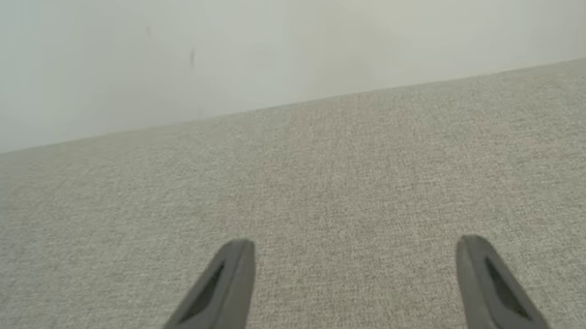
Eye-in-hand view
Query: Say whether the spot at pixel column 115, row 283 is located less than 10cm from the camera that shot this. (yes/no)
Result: No.
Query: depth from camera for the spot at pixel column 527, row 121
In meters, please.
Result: Approx. 0.258m.
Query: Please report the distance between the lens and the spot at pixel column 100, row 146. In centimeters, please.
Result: Approx. 35.1cm.
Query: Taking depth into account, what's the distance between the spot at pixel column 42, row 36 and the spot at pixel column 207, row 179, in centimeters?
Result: Approx. 36.5cm.
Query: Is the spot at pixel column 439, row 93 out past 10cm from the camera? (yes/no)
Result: Yes.
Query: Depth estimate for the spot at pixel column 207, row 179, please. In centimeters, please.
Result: Approx. 26.9cm.
